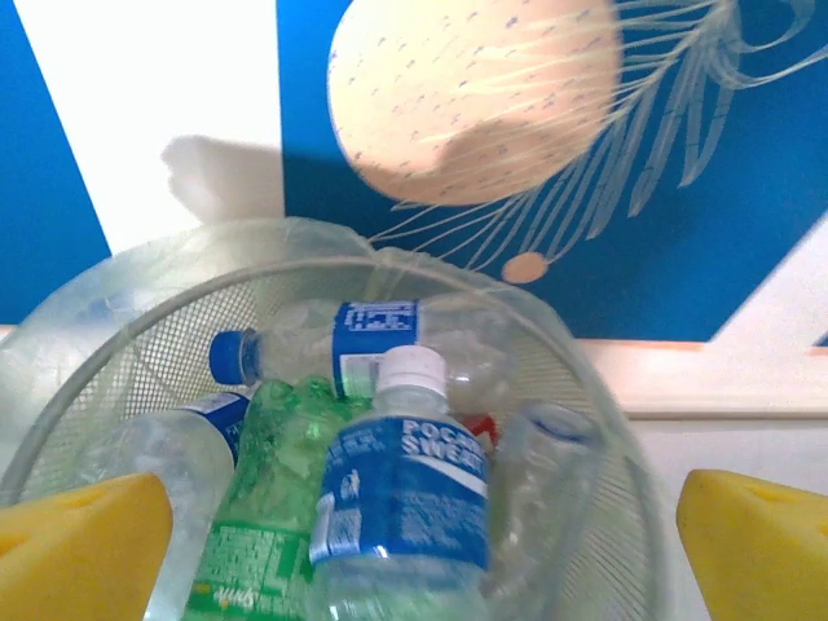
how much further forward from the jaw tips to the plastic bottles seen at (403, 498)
~5.0 cm

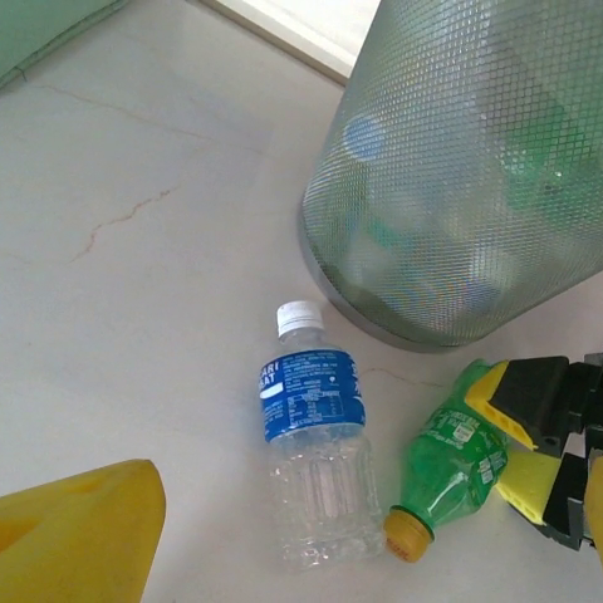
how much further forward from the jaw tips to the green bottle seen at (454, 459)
~17.1 cm

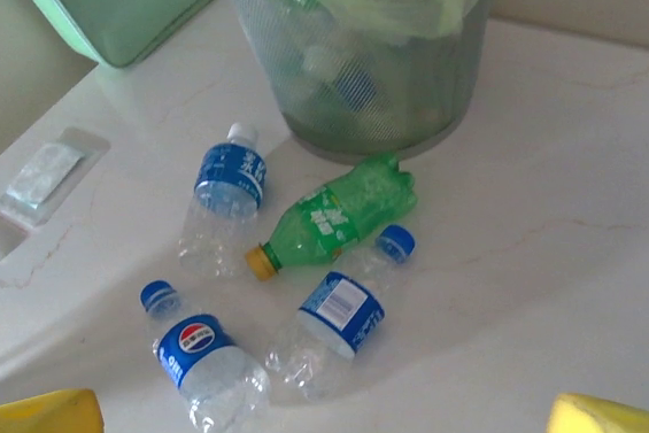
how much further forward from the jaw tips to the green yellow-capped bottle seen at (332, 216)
~27.8 cm

